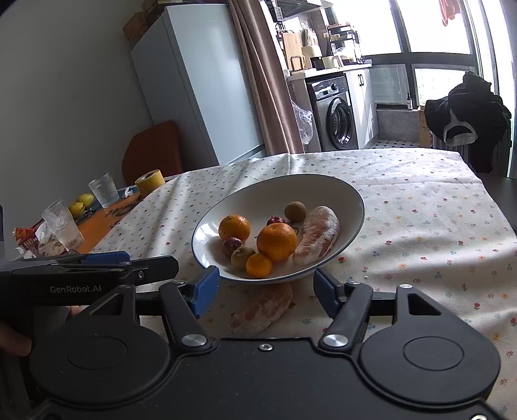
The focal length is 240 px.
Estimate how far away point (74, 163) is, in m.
1.023
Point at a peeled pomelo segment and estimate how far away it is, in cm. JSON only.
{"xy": [318, 234], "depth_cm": 25.2}
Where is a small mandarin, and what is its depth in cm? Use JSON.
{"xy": [258, 265], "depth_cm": 23.5}
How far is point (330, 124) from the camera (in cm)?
172.2
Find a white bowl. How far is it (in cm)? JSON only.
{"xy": [275, 193], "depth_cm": 36.0}
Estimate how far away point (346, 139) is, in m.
1.931
